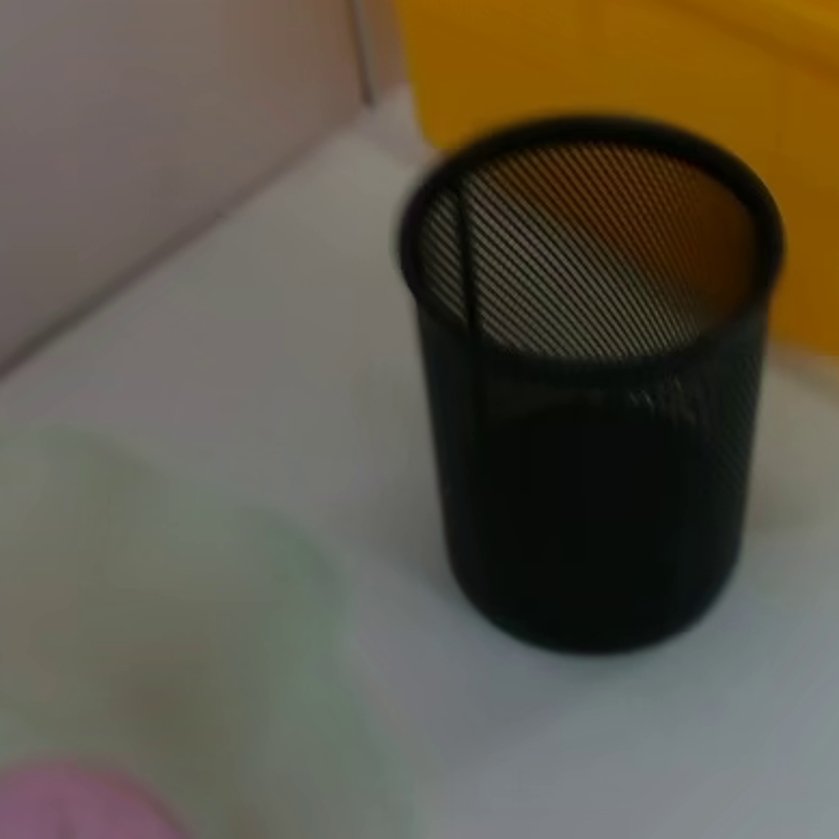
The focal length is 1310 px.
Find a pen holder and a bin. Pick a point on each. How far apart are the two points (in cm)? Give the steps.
Pen holder: at (585, 387), depth ~ 25.2 cm
Bin: at (803, 63), depth ~ 31.7 cm
Difference across the image ~ 9.1 cm
Depth difference = 31.7 - 25.2 = 6.5 cm
Distance = sqrt(difference across the image**2 + depth difference**2) = sqrt(9.1**2 + 6.5**2) = 11.2 cm
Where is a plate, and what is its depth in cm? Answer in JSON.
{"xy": [132, 604], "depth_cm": 29.5}
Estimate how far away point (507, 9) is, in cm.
37.8
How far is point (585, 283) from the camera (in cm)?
33.2
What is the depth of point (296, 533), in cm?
28.7
